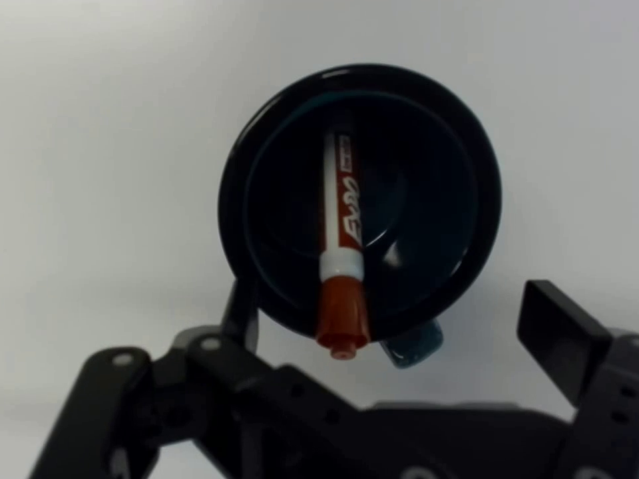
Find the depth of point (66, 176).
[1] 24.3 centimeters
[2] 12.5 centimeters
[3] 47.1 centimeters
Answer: 1
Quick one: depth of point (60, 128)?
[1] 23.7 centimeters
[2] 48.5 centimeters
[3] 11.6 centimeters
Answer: 1
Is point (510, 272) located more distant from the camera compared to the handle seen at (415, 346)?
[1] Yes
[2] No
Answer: 1
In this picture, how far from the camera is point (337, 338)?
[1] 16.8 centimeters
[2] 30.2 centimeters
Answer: 1
